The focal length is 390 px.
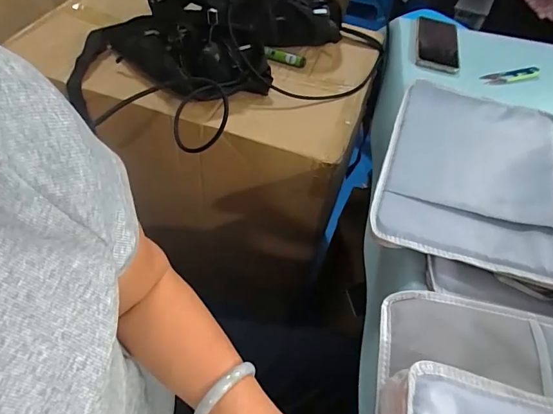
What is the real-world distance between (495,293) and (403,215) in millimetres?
128

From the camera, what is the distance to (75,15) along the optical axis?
27.89 inches

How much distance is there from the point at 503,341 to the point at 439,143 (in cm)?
26.6

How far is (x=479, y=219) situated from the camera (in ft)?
1.488

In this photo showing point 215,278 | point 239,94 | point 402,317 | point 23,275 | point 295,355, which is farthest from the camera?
point 215,278

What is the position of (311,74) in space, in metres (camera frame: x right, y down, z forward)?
(0.064, -0.241, 0.712)

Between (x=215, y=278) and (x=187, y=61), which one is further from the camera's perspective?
(x=215, y=278)

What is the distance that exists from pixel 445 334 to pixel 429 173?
210mm

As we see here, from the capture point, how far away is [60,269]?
0.214 m

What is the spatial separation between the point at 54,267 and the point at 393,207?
361mm

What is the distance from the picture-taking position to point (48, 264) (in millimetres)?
209

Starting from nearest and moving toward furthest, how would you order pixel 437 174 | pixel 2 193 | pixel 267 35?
pixel 2 193, pixel 437 174, pixel 267 35

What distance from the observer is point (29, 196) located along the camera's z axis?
0.192m

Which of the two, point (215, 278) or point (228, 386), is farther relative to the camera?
point (215, 278)

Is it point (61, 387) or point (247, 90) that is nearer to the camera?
point (61, 387)

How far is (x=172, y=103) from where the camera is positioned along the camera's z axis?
61.3cm

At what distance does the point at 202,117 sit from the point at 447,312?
1.429 feet

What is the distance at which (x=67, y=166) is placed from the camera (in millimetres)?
204

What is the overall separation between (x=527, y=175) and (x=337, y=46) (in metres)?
0.430

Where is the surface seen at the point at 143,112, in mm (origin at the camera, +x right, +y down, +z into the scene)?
(-207, -147, 617)

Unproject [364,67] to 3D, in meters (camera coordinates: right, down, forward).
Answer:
(0.160, -0.252, 0.705)

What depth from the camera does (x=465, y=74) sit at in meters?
0.680

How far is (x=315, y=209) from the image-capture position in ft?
2.201
